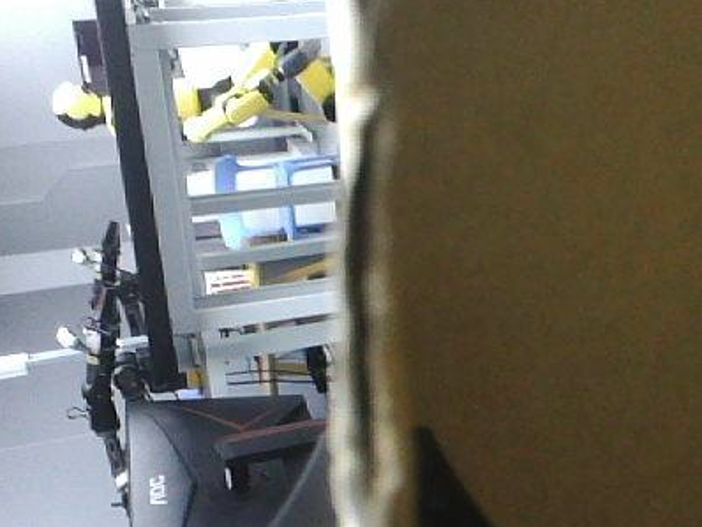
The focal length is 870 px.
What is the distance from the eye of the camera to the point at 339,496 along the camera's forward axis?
96mm

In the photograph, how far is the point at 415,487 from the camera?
9.7cm

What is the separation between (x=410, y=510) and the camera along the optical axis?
0.09 metres

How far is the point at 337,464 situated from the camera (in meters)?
0.10
